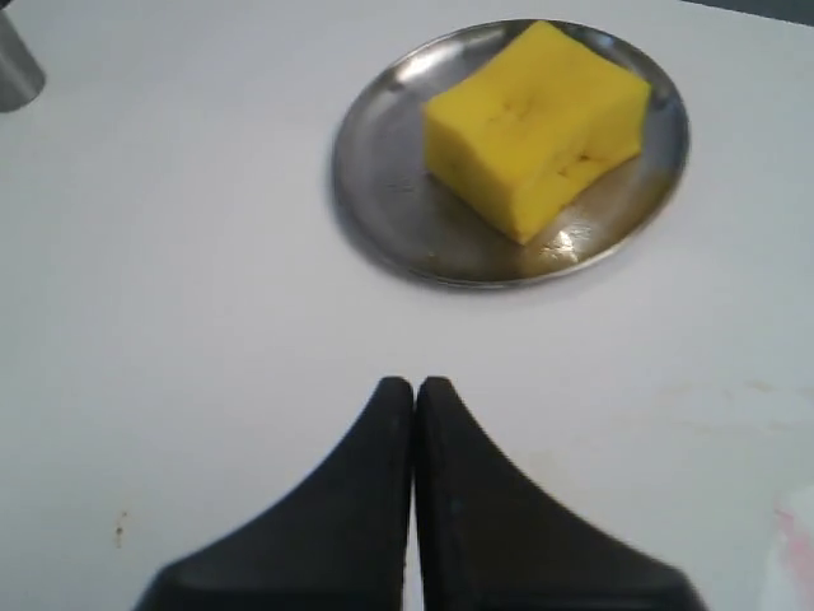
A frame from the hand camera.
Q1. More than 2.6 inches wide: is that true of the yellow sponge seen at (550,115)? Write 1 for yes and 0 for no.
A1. 1

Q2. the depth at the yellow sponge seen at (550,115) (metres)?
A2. About 0.406 metres.

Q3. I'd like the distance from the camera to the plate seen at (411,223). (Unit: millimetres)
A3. Looks like 456 millimetres.

